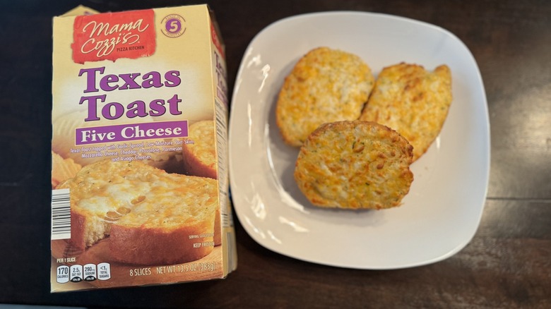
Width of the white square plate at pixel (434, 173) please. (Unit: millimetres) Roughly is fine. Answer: Best guess: 288 millimetres.
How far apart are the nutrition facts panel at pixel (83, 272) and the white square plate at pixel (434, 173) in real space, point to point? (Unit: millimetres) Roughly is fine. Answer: approx 362 millimetres
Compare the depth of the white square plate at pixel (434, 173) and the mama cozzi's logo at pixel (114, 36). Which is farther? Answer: Looks like the white square plate.
